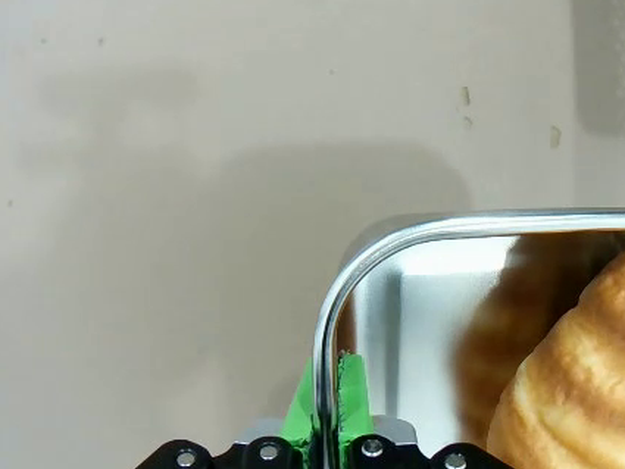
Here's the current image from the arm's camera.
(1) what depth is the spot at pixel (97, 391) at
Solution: 272 millimetres
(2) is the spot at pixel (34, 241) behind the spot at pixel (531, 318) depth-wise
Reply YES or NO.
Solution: YES
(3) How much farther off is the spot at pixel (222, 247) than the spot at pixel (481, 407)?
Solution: 76 millimetres
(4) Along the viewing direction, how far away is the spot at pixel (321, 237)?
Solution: 273 millimetres
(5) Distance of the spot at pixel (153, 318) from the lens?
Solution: 270 millimetres
